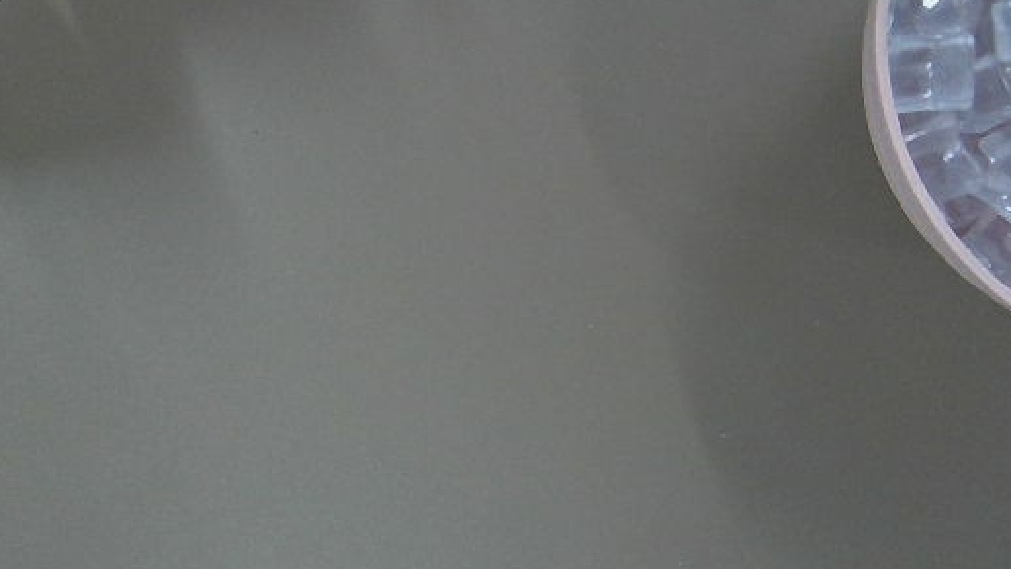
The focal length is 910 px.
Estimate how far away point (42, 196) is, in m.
0.392
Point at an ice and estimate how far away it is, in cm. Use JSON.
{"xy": [931, 69], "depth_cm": 28.0}
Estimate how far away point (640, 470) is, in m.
0.370
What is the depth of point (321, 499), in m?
0.381
